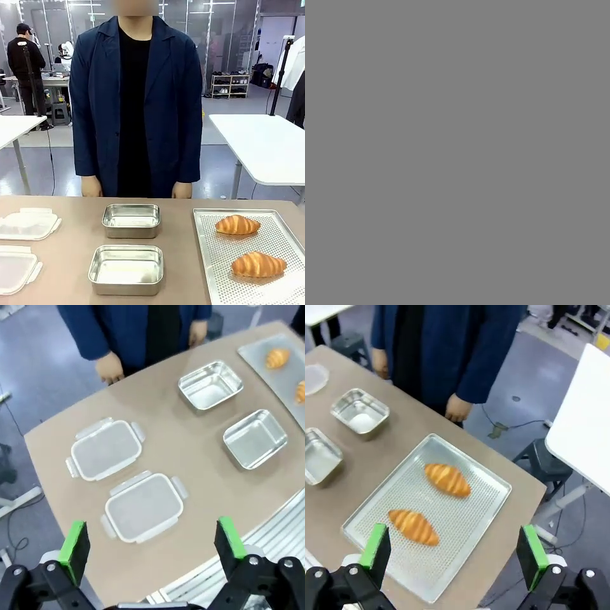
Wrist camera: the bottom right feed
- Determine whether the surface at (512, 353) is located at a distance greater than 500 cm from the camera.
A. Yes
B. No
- B
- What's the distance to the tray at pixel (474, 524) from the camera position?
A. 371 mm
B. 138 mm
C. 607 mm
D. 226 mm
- C
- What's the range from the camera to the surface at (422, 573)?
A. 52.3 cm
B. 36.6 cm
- A
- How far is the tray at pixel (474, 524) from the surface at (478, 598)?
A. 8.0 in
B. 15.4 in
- A
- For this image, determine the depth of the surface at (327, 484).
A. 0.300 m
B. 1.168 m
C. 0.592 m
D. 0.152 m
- C
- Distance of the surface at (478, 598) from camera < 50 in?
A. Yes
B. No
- A
